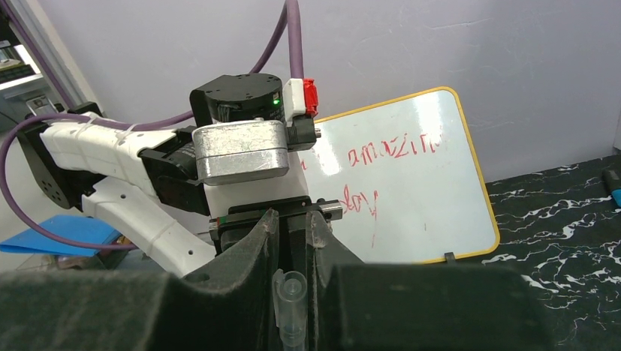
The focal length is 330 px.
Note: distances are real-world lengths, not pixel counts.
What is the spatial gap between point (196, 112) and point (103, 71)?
49.5 cm

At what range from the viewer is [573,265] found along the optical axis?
1.554 ft

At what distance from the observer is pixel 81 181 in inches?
16.32

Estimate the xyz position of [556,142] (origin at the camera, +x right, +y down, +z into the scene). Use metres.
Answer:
(0.520, -0.071, 0.684)

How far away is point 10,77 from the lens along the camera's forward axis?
728 millimetres

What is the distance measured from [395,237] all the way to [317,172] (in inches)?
6.69

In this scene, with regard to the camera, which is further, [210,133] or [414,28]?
[414,28]

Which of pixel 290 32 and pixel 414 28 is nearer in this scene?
pixel 290 32

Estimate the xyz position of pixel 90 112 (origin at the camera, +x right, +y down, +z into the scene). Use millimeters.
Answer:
(-273, -78, 400)

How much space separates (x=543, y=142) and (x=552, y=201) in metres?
0.156

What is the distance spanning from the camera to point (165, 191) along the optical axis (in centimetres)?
30.1

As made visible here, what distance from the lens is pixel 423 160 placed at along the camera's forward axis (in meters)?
0.531

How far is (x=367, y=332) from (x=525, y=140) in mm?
793

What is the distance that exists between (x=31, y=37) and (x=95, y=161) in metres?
0.375

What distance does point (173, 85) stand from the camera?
62.2 cm

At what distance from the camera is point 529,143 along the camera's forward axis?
2.240 feet

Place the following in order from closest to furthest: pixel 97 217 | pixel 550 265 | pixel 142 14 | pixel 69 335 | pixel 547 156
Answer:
1. pixel 69 335
2. pixel 97 217
3. pixel 550 265
4. pixel 142 14
5. pixel 547 156

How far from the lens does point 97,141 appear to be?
0.342 meters

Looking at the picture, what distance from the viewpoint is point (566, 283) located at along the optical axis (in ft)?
1.485

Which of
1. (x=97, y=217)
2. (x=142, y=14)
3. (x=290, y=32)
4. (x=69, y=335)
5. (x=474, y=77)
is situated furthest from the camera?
(x=474, y=77)

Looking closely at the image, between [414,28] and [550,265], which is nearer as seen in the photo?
[550,265]

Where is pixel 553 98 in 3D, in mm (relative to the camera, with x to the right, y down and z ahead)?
(481, -152, 639)

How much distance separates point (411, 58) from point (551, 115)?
323mm
